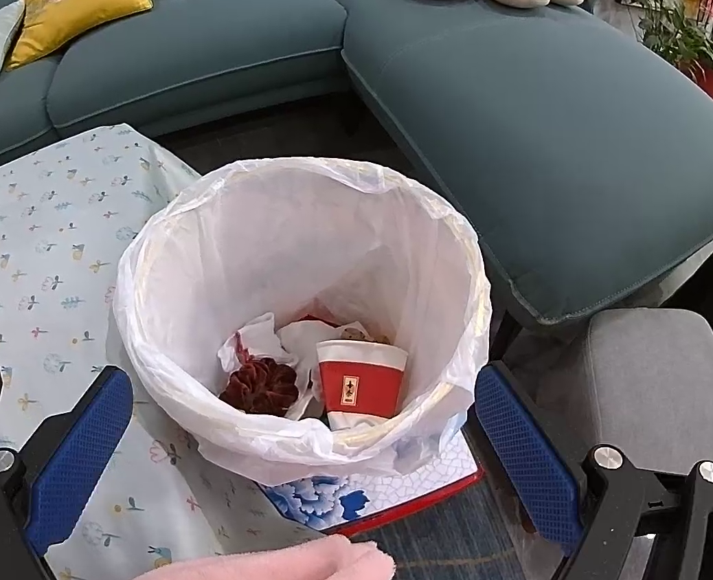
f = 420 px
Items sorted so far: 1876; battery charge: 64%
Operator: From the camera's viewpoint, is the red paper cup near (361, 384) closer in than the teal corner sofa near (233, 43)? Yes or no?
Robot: Yes.
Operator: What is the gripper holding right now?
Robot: The gripper isn't clearly holding anything; its two blue-padded fingers are spread apart.
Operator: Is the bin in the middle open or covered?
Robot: Open, with no lid
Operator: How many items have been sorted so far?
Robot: So far, 1876 items have been sorted.
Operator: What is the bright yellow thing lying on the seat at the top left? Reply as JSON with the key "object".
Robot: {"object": "cushion"}
